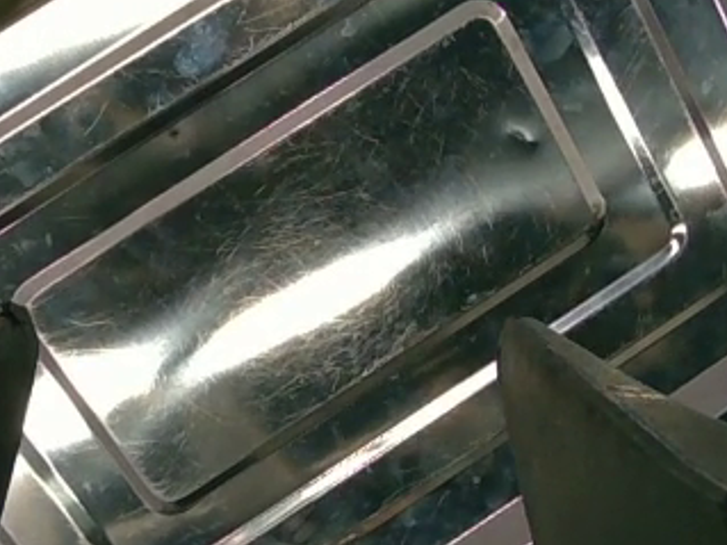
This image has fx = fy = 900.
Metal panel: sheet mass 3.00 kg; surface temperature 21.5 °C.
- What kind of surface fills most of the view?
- Most of the view is a shiny, scratched metal surface with pressed ridges.
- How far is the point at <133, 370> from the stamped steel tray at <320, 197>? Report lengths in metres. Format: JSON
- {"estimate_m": 0.079}
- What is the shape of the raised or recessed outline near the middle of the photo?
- It is a rectangle with rounded corners.
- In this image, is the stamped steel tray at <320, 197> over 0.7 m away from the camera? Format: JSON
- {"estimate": false}
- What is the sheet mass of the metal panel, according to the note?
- 3.00 kg
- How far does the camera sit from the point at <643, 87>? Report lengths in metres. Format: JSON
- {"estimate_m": 0.297}
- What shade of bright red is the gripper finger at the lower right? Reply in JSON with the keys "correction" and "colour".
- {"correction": "The gripper finger is not bright red.", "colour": "dark grey"}
